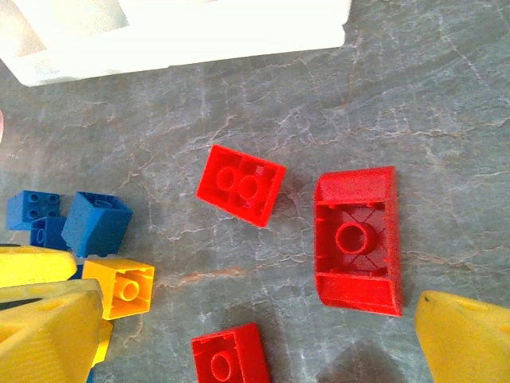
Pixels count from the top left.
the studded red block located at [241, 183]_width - 3 cm.
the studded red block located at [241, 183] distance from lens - 16 cm.
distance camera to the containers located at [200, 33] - 17 cm.
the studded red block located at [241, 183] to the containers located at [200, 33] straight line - 9 cm.
